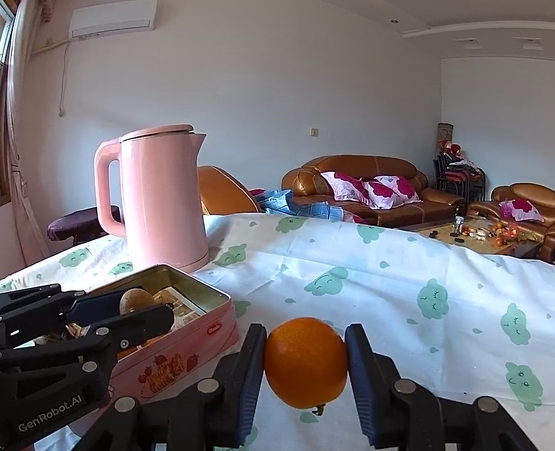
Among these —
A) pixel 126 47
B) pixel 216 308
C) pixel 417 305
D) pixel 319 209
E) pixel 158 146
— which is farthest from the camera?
pixel 126 47

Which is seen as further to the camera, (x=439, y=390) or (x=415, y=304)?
(x=415, y=304)

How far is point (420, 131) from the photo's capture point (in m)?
3.744

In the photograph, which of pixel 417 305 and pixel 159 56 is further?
pixel 159 56

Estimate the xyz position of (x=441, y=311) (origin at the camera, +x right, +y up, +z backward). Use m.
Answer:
(0.202, -0.102, -0.296)

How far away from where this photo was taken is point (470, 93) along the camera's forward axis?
3337 mm

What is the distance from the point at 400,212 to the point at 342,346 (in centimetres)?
263.9

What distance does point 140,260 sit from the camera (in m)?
0.419

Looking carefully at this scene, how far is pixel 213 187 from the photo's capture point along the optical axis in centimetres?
145.2

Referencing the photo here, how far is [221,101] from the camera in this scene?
2.454 m

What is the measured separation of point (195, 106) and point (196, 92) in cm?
13.1

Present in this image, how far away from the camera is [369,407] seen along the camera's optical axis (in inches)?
2.58

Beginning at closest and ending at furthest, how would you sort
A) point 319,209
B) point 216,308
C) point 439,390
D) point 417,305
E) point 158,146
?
point 439,390 → point 216,308 → point 417,305 → point 158,146 → point 319,209

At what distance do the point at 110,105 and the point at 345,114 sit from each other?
2.506 m

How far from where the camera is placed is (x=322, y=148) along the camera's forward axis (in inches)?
120.22

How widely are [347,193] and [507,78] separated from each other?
3352mm

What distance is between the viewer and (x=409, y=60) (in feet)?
11.042

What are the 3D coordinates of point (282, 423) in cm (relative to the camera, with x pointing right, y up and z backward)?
(0.1, -14.3, -17.0)

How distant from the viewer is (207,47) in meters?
2.249

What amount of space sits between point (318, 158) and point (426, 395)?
3.034 m

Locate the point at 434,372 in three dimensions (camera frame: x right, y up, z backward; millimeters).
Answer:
(141, -131, -202)

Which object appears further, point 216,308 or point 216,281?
point 216,281

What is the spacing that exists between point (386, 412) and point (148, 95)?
268.3cm
